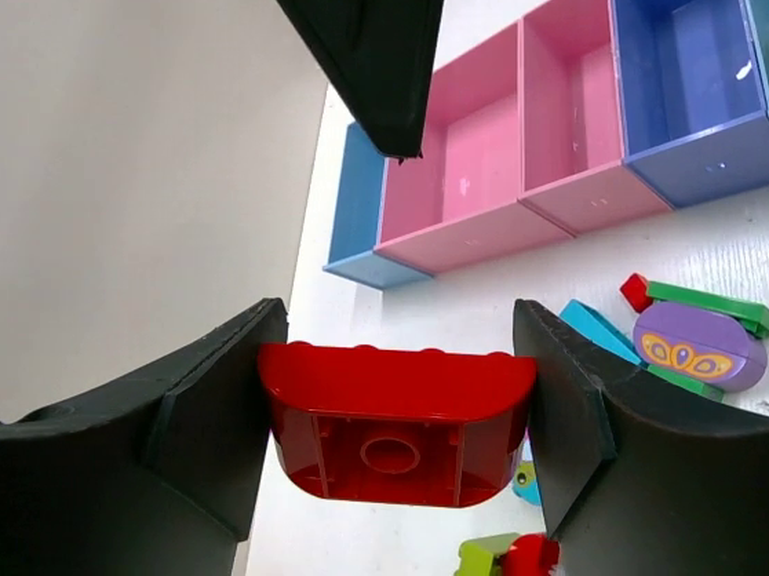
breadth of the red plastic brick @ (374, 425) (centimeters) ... 3
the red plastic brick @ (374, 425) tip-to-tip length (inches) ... 2
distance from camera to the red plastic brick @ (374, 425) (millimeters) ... 113
